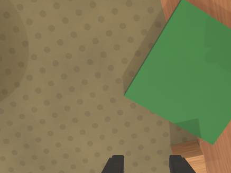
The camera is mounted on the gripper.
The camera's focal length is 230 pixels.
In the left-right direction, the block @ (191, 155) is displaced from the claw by 4.7 centimeters right.
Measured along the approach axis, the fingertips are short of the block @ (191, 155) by 8.3 centimeters.
